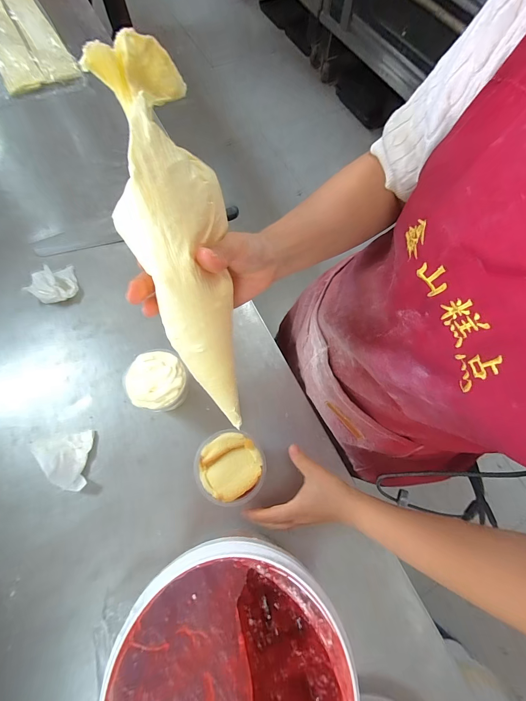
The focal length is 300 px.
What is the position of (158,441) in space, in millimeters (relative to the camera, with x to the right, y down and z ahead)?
(-169, 144, 486)

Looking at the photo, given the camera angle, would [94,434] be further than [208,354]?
Yes

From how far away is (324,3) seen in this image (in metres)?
1.800

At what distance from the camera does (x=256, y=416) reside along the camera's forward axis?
0.524 meters

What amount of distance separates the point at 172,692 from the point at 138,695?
27 millimetres

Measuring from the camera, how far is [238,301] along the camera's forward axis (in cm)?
30.0

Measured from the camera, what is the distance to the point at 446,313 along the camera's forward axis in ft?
0.774

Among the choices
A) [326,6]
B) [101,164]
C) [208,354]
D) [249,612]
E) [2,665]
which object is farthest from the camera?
[326,6]

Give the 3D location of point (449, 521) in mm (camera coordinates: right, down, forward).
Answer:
(200, 182, 337)

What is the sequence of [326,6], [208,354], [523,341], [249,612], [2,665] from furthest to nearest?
[326,6] → [2,665] → [249,612] → [208,354] → [523,341]

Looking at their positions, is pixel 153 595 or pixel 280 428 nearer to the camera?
pixel 153 595

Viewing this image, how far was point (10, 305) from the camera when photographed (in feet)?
1.816

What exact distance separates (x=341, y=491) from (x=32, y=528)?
44.0 centimetres

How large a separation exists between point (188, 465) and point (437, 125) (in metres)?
0.500

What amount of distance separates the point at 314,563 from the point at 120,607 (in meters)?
0.269

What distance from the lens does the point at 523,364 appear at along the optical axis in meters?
0.190

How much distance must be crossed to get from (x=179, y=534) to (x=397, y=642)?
32.9 cm

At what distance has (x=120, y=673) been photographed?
0.253 m

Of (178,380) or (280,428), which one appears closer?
(178,380)

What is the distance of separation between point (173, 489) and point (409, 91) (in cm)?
226.5

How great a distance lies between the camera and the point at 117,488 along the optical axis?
45.8cm

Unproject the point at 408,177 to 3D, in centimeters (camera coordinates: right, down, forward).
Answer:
(14.6, -17.5, 29.8)

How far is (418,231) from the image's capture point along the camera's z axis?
0.242 m
